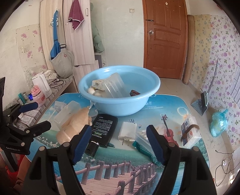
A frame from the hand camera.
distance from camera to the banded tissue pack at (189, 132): 155 mm
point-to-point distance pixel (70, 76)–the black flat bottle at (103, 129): 937 mm
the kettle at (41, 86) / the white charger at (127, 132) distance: 719 mm
